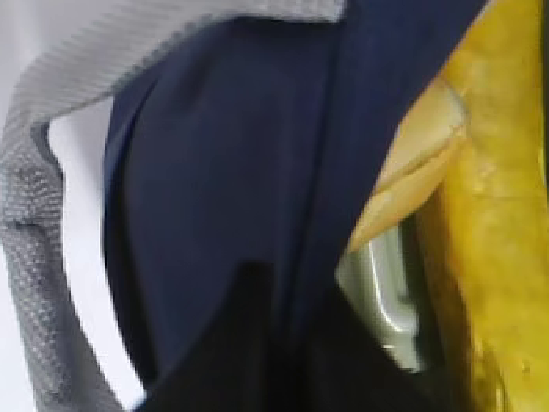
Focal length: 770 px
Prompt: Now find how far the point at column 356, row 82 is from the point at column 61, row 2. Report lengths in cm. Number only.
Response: 22.8

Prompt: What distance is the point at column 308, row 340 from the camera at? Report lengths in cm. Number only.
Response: 9.5

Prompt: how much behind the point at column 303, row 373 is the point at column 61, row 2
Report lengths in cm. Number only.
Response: 20.0

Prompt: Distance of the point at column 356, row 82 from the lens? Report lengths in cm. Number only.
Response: 9.7

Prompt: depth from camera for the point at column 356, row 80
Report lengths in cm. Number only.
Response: 9.7

